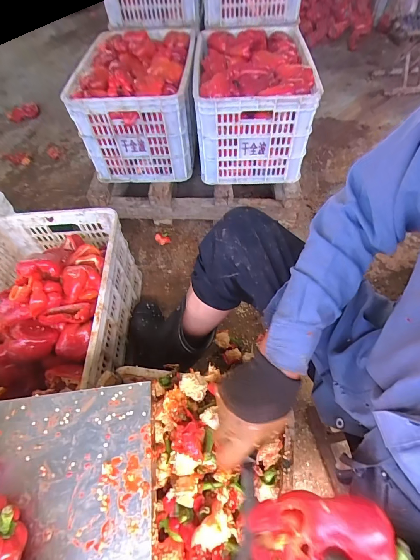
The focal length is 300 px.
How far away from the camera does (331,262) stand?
39.4 centimetres

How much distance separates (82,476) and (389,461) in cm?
37.8

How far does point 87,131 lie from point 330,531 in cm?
106.6

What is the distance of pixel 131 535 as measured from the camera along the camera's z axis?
356 millimetres

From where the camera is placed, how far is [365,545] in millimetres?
257

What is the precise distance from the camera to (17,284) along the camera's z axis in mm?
679

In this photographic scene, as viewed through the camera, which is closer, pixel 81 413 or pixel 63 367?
pixel 81 413

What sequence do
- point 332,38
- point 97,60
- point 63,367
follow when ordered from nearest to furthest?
point 63,367
point 97,60
point 332,38

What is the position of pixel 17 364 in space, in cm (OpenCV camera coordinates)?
(-41.7, 18.4, 64.8)

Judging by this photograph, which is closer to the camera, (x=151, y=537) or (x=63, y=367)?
(x=151, y=537)

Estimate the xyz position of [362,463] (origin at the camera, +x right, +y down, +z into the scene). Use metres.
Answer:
(0.183, 0.220, 0.357)

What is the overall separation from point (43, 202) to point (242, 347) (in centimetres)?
104.9

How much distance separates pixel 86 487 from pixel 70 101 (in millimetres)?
947

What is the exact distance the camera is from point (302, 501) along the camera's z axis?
297 mm

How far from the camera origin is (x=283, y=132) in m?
0.89

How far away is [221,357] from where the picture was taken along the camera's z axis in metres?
0.85

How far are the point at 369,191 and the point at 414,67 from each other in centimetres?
186.3

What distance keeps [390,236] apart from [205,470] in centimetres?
43.0

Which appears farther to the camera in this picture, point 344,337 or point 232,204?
point 232,204

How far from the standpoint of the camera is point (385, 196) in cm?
33.6

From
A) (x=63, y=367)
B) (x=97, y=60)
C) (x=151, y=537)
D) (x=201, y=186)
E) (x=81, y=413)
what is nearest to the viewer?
(x=151, y=537)

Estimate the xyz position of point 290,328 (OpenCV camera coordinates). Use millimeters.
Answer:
(106, 65, 395)

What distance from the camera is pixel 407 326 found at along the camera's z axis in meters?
0.30
